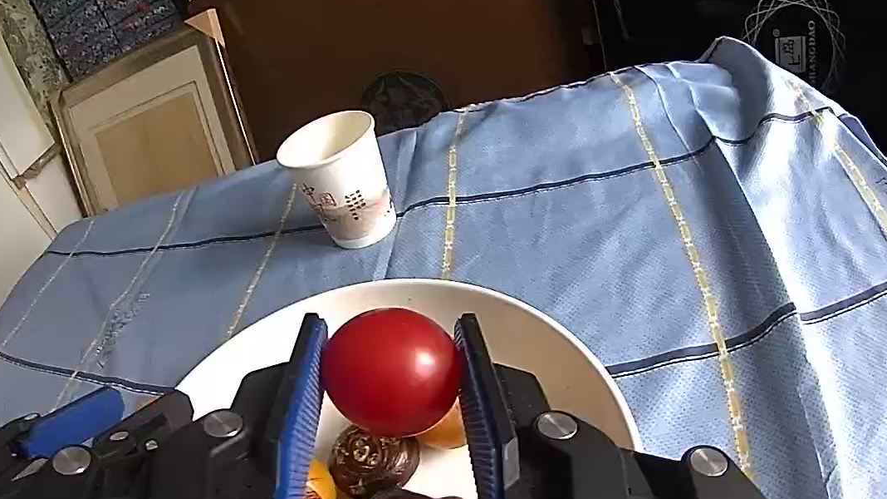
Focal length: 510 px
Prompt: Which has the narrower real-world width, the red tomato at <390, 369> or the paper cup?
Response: The red tomato.

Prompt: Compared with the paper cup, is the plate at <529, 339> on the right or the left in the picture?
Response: Right.

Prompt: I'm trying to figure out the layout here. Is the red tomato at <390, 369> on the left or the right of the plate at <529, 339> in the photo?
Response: Left.

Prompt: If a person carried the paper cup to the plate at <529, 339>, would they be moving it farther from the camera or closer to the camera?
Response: Closer.

